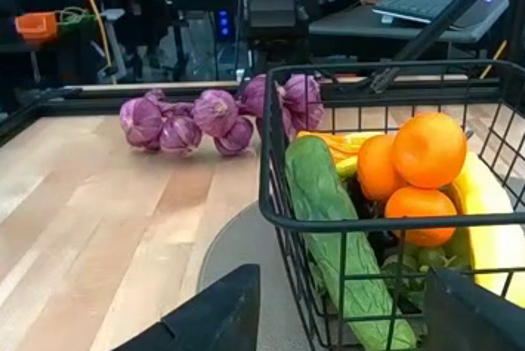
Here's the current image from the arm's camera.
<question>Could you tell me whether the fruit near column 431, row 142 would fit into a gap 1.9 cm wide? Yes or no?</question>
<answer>no</answer>
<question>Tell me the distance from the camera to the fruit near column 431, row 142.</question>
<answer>28.7 cm</answer>
